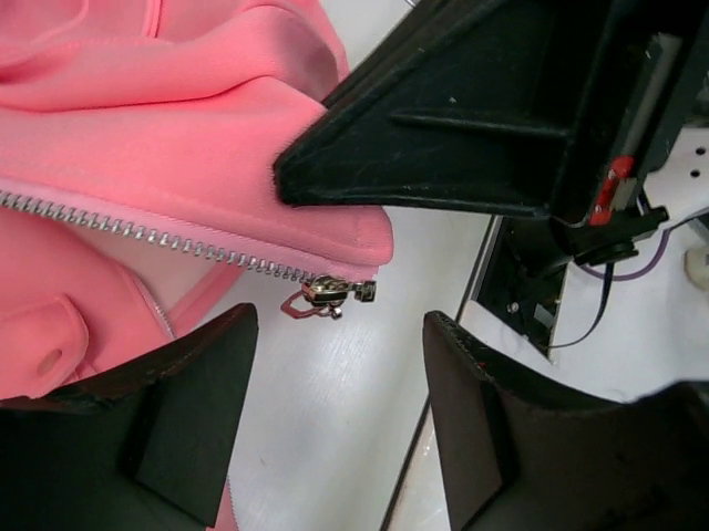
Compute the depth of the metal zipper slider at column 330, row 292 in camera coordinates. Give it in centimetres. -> 13.1 centimetres
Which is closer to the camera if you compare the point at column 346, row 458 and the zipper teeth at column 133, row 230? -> the zipper teeth at column 133, row 230
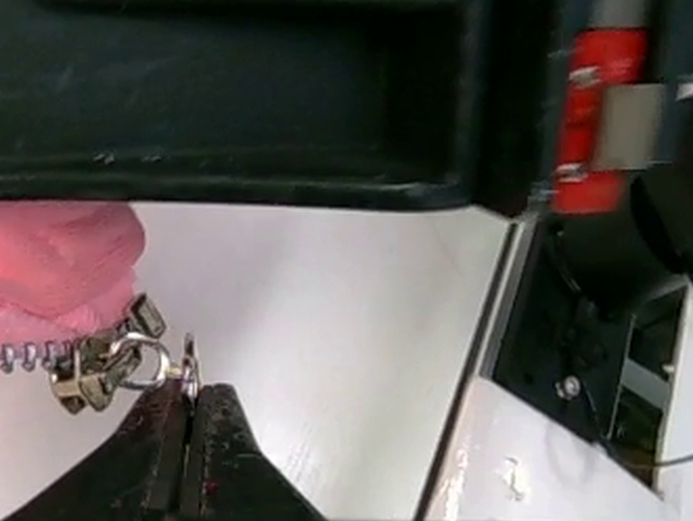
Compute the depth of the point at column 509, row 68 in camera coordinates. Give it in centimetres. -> 9.5 centimetres
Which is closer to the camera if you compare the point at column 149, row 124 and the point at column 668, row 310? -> the point at column 149, row 124
